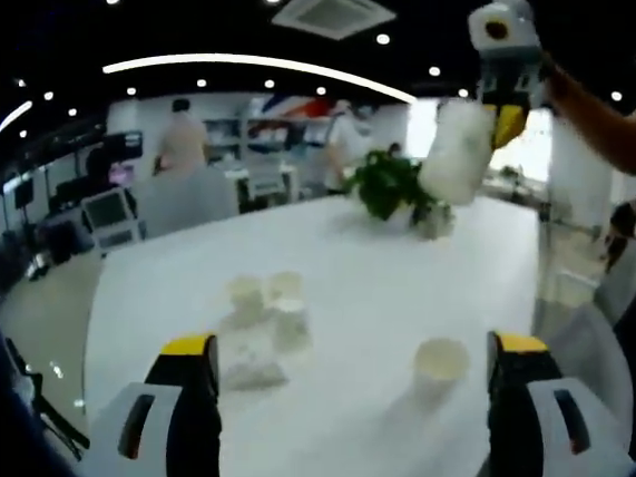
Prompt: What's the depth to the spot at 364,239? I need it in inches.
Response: 32.5in.

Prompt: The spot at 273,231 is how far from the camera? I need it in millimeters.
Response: 924mm.

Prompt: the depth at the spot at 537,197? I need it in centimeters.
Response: 203.4cm.

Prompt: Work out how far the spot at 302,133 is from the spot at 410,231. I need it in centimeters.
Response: 529.0cm.

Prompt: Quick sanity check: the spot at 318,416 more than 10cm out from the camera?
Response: Yes.

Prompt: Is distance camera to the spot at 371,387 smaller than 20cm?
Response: No.

